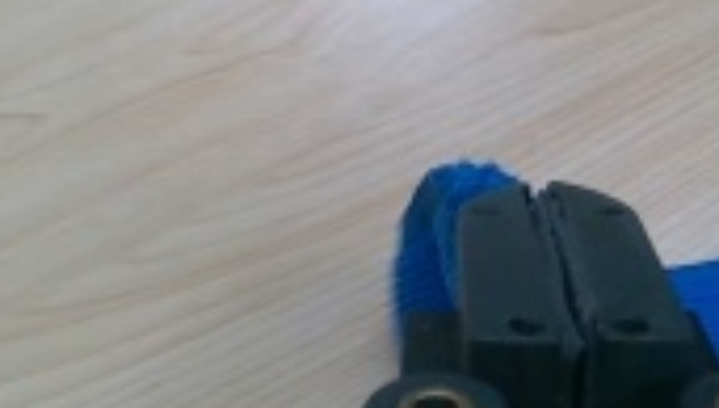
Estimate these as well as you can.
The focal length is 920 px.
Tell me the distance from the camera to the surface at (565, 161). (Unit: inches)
8.2 in
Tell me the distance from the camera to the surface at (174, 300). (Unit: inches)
7.6 in
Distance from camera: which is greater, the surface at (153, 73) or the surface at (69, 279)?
the surface at (153, 73)
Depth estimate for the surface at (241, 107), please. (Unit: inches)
8.9 in
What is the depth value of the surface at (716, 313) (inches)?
6.8 in
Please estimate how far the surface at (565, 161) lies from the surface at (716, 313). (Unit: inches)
2.1 in
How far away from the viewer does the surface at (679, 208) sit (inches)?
7.8 in
